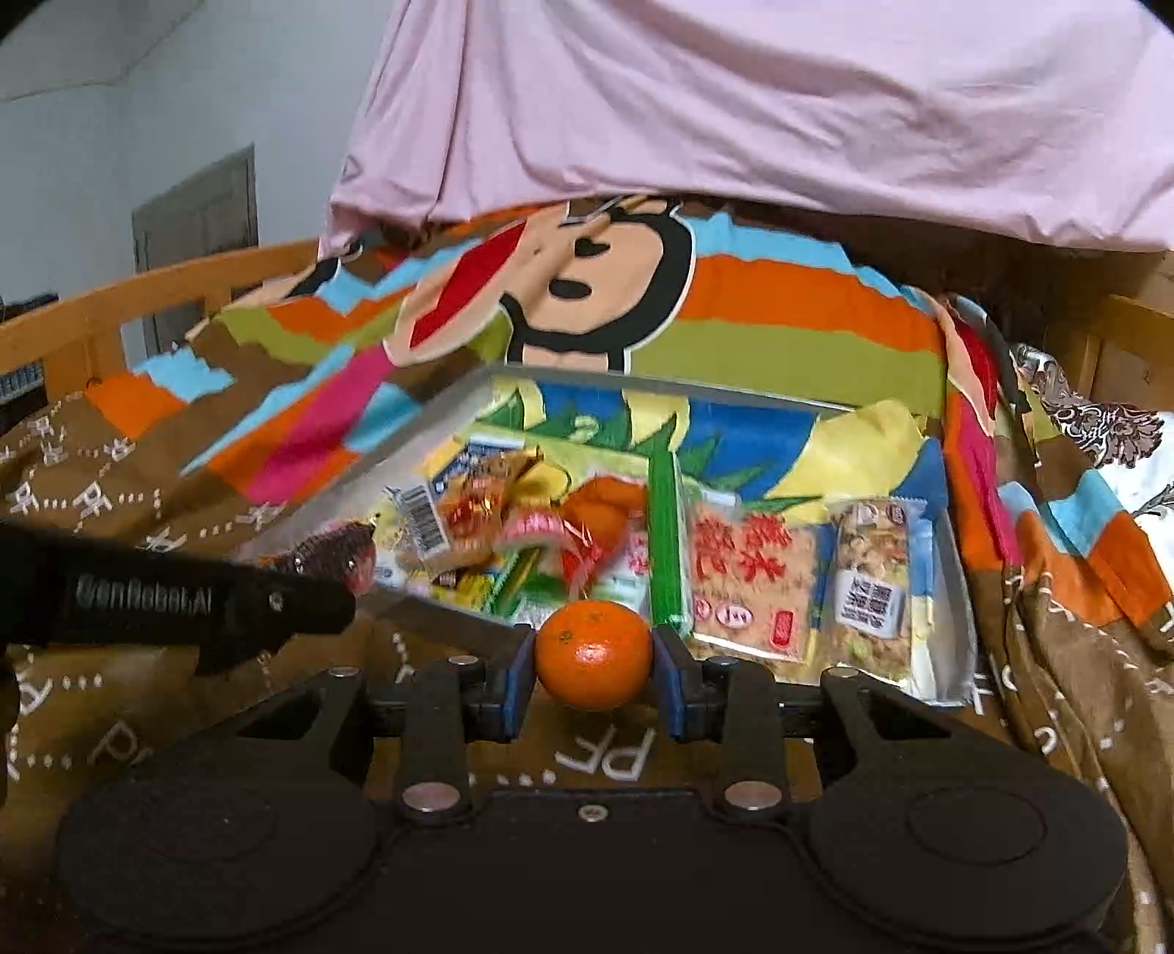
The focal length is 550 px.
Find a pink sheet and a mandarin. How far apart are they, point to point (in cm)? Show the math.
Pink sheet: pixel (733, 111), depth ≈ 50.5 cm
Mandarin: pixel (593, 652), depth ≈ 12.4 cm
Gap in the image plane ≈ 52.2 cm
Depth gap = 50.5 − 12.4 = 38.1 cm
Total distance = √(gap in the image plane² + depth gap²) = √(52.2² + 38.1²) = 64.6 cm
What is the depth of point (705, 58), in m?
0.502
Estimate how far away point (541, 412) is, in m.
0.428
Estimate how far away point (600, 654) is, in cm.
12.4
